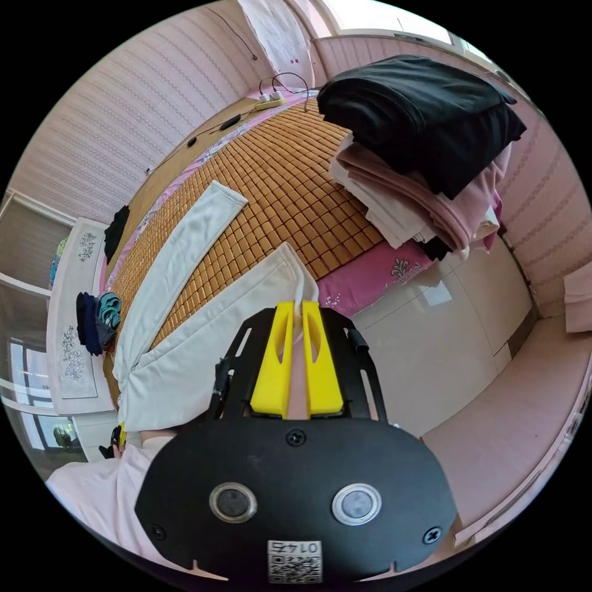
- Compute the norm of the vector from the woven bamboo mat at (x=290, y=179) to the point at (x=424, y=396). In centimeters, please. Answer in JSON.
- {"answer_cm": 106.2}
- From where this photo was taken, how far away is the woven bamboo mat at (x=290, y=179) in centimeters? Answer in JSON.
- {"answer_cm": 41.4}
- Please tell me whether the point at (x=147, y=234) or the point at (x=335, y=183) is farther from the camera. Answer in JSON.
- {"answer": "point at (x=147, y=234)"}
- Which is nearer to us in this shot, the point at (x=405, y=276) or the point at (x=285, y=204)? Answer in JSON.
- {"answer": "point at (x=405, y=276)"}
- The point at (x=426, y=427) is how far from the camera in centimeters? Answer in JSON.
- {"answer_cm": 60.4}
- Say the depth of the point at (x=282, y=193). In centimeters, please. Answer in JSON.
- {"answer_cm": 41.3}
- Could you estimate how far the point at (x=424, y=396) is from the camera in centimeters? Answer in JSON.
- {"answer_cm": 64.8}
